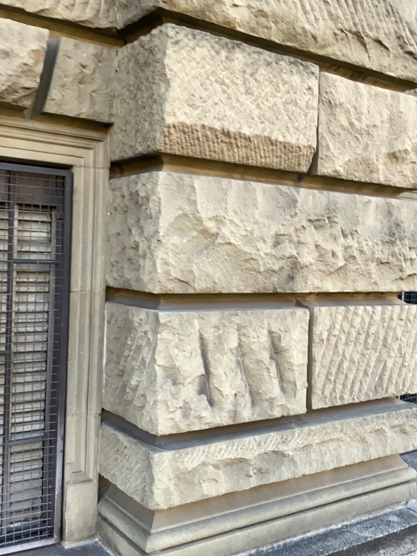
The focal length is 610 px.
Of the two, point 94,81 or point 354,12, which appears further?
point 354,12

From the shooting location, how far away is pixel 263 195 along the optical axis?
7.89ft

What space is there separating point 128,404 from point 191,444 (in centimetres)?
28

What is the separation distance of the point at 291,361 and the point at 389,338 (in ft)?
2.13

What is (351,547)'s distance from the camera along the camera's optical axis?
2.67 m

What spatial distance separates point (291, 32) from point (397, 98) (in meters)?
0.71

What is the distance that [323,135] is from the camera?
8.53 feet

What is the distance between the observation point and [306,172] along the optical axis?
259cm

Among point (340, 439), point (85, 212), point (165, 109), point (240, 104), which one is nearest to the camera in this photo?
point (165, 109)

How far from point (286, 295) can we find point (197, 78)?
936 mm

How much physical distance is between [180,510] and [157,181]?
1.25 metres

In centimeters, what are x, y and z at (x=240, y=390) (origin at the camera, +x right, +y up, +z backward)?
(12, -44, -239)

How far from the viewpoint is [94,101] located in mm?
2411

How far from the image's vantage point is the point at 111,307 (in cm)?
245

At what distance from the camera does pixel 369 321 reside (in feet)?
9.33

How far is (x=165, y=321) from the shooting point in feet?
7.28

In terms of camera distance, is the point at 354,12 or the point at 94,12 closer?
the point at 94,12

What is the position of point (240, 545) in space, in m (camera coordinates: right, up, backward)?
(0.13, -1.08, -2.48)

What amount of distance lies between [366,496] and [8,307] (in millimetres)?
1848

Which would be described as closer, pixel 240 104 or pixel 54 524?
pixel 240 104

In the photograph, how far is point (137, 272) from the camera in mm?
2291

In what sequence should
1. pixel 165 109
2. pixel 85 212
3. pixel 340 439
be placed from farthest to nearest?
pixel 340 439, pixel 85 212, pixel 165 109

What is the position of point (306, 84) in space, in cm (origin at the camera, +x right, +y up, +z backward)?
(40, 80, -250)
